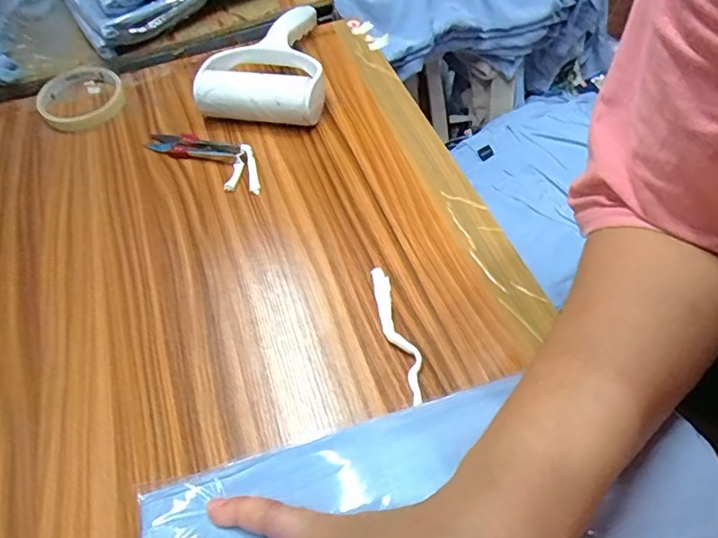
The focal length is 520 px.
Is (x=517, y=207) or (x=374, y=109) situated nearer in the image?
(x=374, y=109)

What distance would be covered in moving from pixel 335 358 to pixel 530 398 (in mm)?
152

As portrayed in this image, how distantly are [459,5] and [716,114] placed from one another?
752 millimetres

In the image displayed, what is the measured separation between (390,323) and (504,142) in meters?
0.755

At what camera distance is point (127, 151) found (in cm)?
46.8

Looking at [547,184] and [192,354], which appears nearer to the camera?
[192,354]

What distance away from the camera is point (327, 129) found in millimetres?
483

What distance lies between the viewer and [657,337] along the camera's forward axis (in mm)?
228

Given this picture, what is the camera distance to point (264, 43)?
49.0 cm

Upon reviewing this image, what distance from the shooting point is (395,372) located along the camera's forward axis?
0.333 meters

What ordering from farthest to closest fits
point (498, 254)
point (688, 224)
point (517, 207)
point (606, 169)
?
point (517, 207)
point (498, 254)
point (606, 169)
point (688, 224)

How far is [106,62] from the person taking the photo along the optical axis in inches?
21.38

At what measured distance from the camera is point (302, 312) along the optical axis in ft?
1.199

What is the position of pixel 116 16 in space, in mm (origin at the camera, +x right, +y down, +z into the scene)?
(-241, -251, 516)

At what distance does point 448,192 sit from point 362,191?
0.232 feet

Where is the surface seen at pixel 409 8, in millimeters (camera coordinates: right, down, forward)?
(82, -420, 839)

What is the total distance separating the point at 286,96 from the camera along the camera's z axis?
46.1cm

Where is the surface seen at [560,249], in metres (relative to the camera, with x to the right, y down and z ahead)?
(0.327, -0.032, 0.843)

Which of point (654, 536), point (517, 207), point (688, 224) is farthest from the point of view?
point (517, 207)

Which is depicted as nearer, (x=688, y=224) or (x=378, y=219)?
(x=688, y=224)

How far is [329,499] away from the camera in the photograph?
23.0 centimetres

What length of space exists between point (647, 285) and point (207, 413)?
0.259 meters

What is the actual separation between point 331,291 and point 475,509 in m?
0.212
